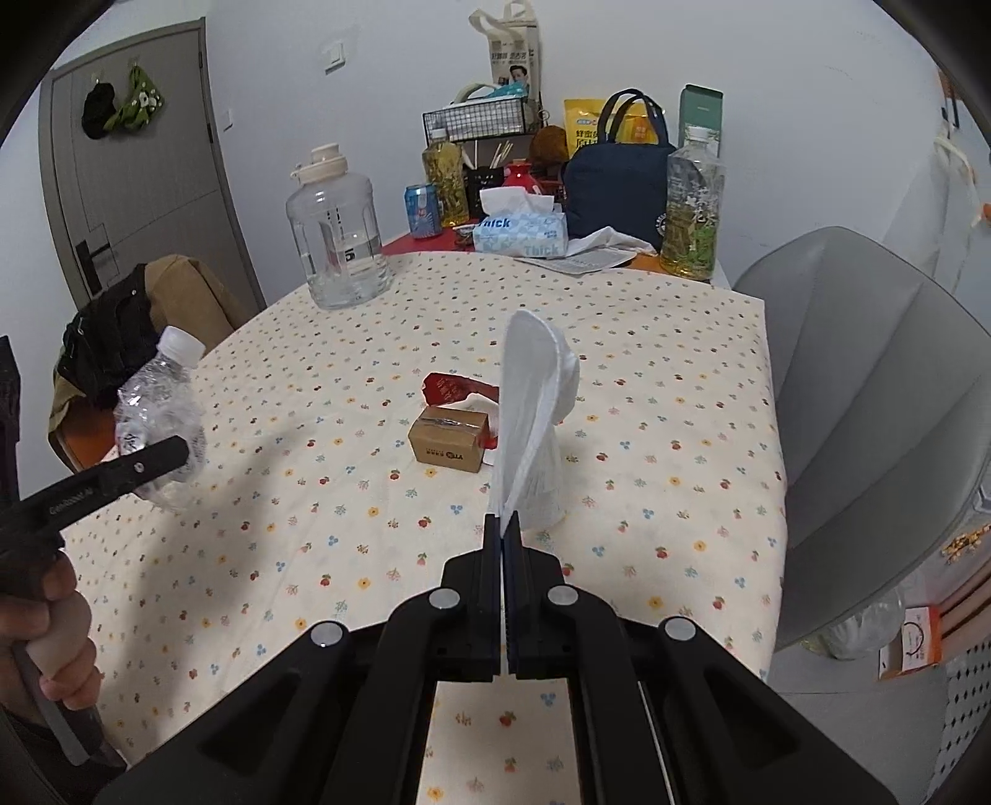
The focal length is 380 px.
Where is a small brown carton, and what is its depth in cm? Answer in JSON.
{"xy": [446, 441], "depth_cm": 23.8}
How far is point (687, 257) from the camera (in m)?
0.46
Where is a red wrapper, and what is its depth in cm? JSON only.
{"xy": [454, 391], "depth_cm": 25.0}
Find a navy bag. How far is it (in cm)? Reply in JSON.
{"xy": [620, 180], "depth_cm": 49.0}
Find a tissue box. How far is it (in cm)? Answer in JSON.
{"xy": [521, 233], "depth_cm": 50.9}
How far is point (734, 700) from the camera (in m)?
0.04
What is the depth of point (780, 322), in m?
0.42
